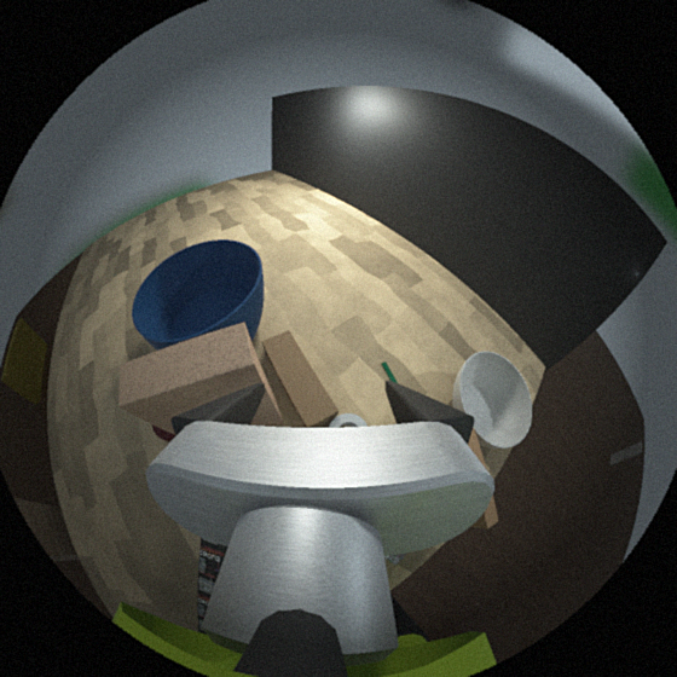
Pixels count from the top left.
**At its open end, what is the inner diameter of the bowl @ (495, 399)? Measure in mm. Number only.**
166

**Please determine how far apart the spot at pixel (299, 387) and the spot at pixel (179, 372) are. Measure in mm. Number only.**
194

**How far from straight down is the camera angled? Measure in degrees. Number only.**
35

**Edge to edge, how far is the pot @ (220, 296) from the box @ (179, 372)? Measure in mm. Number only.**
66

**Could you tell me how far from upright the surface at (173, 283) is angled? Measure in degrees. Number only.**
9

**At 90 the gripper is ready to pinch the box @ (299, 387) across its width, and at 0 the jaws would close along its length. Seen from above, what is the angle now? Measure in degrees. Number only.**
59

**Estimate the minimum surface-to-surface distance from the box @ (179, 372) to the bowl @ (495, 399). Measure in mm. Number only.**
250

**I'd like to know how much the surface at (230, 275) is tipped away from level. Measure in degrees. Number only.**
75

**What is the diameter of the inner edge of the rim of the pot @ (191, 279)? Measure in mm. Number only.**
230

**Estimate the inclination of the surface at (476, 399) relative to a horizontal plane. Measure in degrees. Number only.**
0

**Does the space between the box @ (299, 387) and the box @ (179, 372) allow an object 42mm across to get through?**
No.

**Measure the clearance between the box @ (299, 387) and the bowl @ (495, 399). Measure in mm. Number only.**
174

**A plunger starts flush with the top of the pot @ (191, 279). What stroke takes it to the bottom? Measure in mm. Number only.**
112

